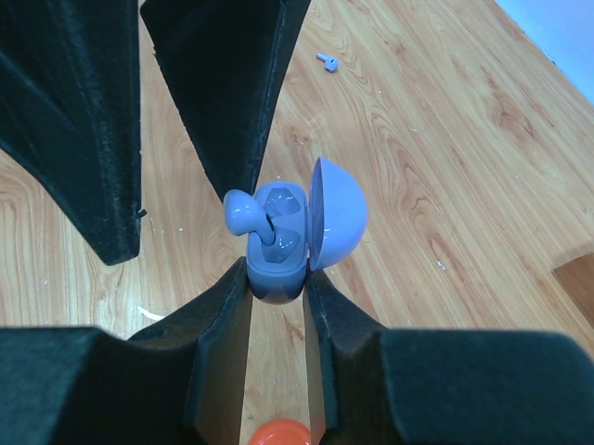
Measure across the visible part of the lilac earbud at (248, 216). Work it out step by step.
Real size ≈ 1.2 cm
Edge pixels: (245, 234), (253, 198)
Size in the image = √((253 - 245)² + (234 - 198)²) = 37 px
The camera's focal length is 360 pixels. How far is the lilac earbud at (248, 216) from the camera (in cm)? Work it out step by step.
Distance from the camera = focal length · real size / size in the image = 360 · 1.2 / 37 = 11.7 cm
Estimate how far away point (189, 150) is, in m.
0.341
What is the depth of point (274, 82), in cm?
11.1
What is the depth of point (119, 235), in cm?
8.9
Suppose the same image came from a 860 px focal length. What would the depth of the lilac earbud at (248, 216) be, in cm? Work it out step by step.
Distance from the camera = focal length · real size / size in the image = 860 · 1.2 / 37 = 27.9 cm
